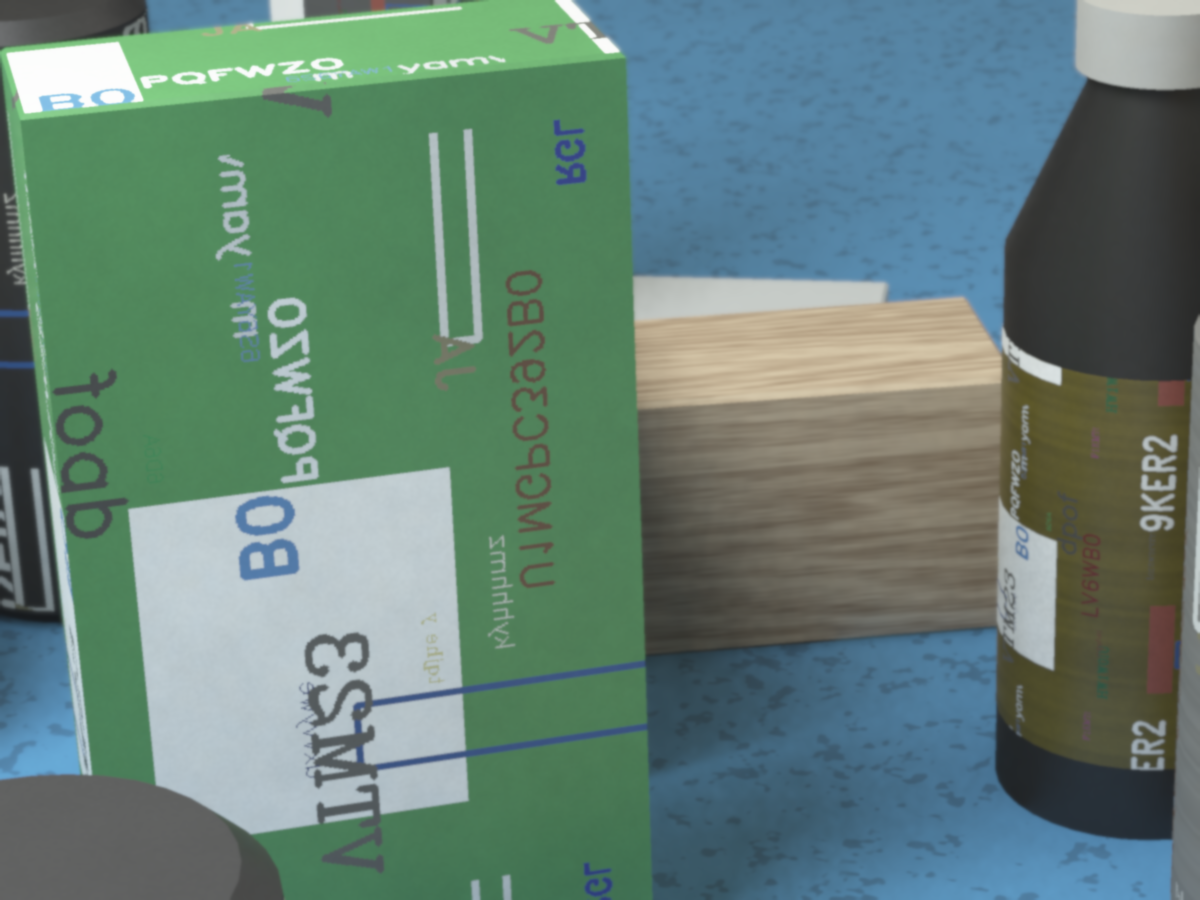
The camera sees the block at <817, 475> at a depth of 651 mm.
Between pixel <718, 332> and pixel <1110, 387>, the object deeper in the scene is pixel <718, 332>.
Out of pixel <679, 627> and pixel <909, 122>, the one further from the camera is pixel <909, 122>.
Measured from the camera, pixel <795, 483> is 651 mm away.
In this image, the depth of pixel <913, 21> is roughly 1107 mm.
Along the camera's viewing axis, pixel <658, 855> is 589 mm out.
